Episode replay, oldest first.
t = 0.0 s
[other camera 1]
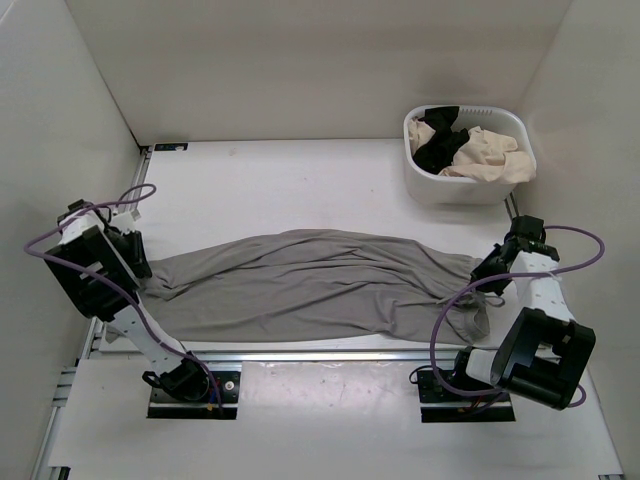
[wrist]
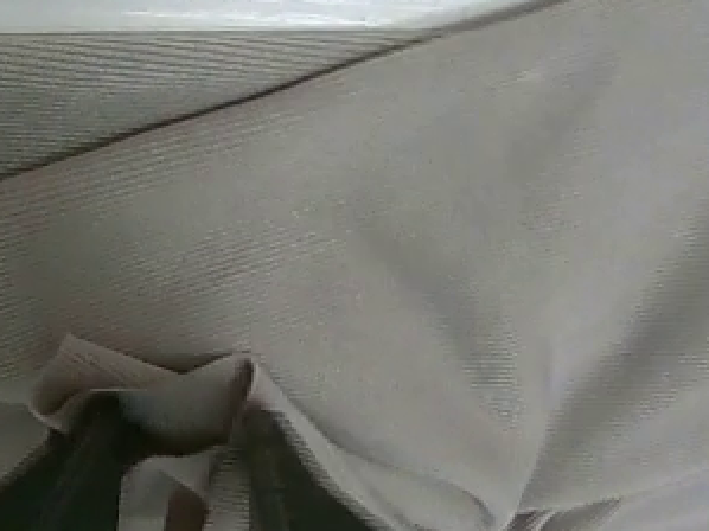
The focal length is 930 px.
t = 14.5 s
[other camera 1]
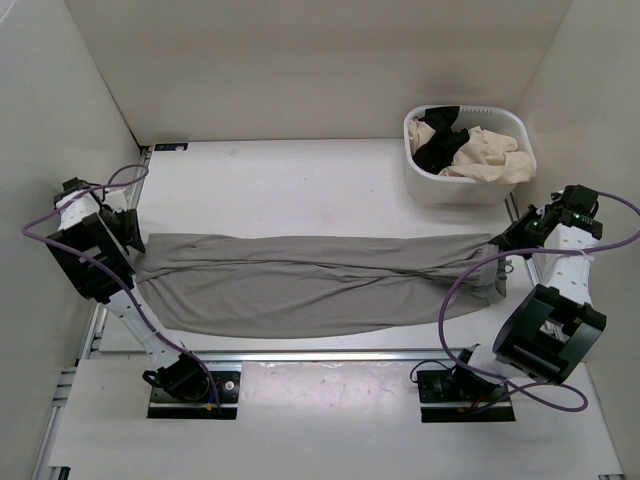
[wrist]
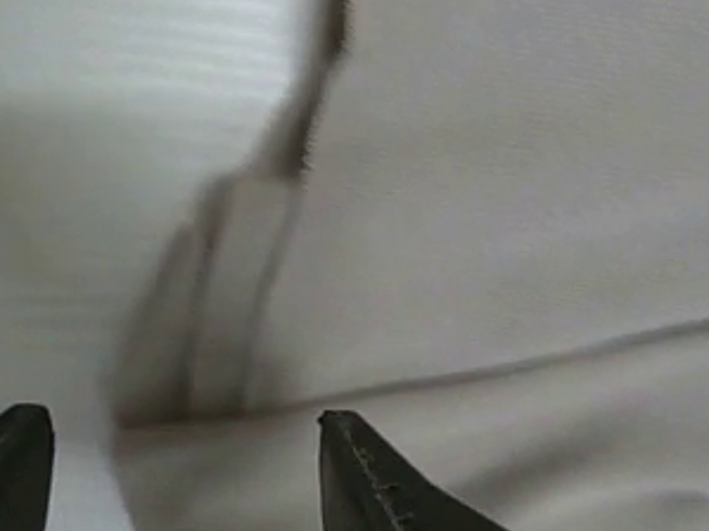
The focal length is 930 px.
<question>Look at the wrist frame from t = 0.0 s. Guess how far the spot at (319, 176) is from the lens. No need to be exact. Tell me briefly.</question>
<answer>Maybe 15 cm.</answer>
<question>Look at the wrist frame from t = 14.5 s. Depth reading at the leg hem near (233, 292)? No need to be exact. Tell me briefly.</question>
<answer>I'd estimate 16 cm.</answer>
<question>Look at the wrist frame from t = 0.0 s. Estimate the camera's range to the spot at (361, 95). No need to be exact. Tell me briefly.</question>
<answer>14 cm, roughly.</answer>
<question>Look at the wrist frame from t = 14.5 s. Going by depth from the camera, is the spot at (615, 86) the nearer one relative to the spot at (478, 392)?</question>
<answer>yes</answer>
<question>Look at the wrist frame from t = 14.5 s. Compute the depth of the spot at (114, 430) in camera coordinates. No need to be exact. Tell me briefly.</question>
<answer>Its depth is about 17 cm.</answer>
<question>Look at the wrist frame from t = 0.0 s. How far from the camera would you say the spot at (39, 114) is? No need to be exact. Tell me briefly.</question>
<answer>Approximately 13 cm.</answer>
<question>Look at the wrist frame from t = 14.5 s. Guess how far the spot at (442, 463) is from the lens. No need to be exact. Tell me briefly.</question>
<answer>Looks like 19 cm.</answer>
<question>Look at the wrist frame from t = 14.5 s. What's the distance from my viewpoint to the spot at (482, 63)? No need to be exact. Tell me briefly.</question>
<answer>Depth: 15 cm.</answer>
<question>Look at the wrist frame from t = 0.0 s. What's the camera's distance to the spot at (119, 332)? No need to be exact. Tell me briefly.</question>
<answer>Looks like 15 cm.</answer>
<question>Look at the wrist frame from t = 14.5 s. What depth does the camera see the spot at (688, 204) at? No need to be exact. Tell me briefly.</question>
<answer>Approximately 17 cm.</answer>
